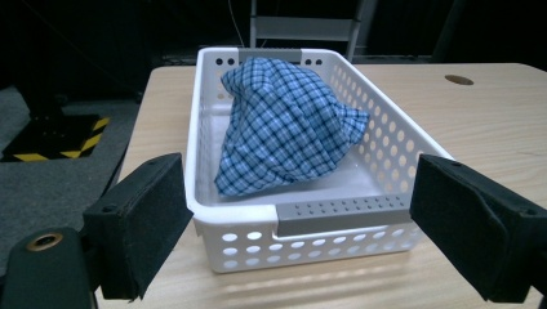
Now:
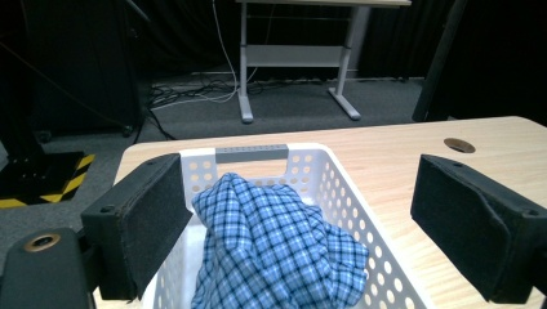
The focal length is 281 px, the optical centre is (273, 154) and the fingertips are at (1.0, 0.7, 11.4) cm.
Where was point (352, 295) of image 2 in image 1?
[354, 133]
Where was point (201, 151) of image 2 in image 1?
[225, 48]
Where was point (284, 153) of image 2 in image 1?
[298, 57]
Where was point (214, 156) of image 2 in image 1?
[238, 54]
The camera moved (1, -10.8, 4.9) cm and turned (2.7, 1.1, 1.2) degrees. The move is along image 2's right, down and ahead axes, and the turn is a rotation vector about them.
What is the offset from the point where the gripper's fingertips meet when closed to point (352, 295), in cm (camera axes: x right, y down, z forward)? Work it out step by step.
Same point in image 1: (354, 133)
Lens distortion: small
With the camera's turn undone = (354, 133) rotated by (-2.7, -1.1, -1.2) degrees = (348, 145)
Disparity in y = 145 - 295 = -150 px
Pixels from centre = 145 - 154 = -9 px
Depth = (focal length × move down - pixels from centre × move ahead) / disparity = (281 × (-10.8) - (-9) × 4.9) / (-150) = (-3034.8 - (-44.1)) / (-150) = -2990.7 / (-150) = 19.9 cm
Right of the camera ≈ 5.7 cm
Down from the camera ≈ 10.1 cm
From the fingertips = (right, down, depth) - fingertips = (5.7, 10.1, 19.9) - (1.0, 0.7, 11.4) = (4.7, 9.4, 8.5) cm
Is that point where the fingertips would close? no
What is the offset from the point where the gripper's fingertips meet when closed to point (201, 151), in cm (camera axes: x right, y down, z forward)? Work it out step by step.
Same point in image 1: (225, 48)
Lens distortion: small
With the camera's turn undone = (225, 48) rotated by (-2.7, -1.1, -1.2) degrees = (218, 64)
Disparity in y = 64 - 151 = -87 px
Pixels from centre = 64 - 154 = -90 px
Depth = (focal length × move down - pixels from centre × move ahead) / disparity = (281 × (-10.8) - (-90) × 4.9) / (-87) = (-3034.8 - (-441)) / (-87) = -2593.8 / (-87) = 29.8 cm
Right of the camera = (x - centre x) × depth / focal length = (201 - 273) × 29.8 / 281 = -7.6 cm
Down from the camera = (y - centre y) × depth / focal length = (151 - 154) × 29.8 / 281 = -0.3 cm
From the fingertips = (right, down, depth) - fingertips = (-7.6, -0.3, 29.8) - (1.0, 0.7, 11.4) = (-8.6, -1.0, 18.4) cm
Is that point where the fingertips would close? no
